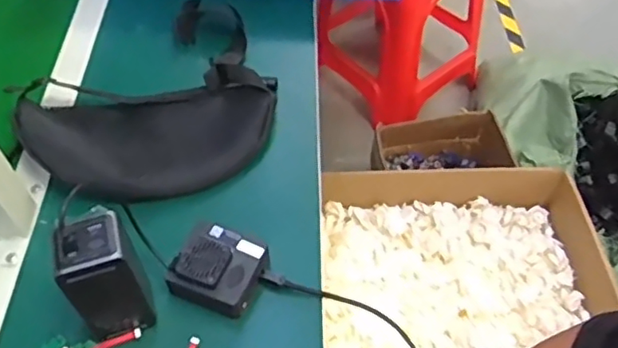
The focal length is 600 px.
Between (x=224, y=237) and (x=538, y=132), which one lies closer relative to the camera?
(x=224, y=237)

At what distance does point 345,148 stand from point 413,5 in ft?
1.421

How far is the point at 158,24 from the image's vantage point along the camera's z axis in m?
0.815

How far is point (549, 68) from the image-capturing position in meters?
1.503

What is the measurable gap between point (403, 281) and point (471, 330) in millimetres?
140

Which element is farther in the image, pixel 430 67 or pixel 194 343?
pixel 430 67

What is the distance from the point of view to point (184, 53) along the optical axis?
77.9 cm

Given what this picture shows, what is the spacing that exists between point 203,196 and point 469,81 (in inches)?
51.09

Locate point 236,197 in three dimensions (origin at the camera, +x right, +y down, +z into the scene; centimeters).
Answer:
(-7.8, 2.5, 65.0)

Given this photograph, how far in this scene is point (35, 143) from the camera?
2.097ft

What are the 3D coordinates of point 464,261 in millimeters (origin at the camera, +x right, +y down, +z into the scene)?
(282, 157, 1088)

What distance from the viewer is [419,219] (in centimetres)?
113.0

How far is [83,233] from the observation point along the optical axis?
47.5 centimetres

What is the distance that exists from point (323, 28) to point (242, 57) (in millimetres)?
970

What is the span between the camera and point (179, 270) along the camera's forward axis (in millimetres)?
553

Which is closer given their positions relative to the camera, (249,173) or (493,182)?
(249,173)

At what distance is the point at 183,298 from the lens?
0.574 metres

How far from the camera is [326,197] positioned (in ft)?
3.748

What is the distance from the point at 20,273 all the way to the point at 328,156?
1092mm

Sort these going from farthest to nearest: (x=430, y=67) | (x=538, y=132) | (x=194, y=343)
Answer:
(x=430, y=67), (x=538, y=132), (x=194, y=343)

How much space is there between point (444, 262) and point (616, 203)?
0.542m

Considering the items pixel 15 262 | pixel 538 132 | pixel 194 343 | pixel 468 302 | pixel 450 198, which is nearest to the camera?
pixel 194 343

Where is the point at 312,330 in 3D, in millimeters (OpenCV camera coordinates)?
(4, 144, 559)
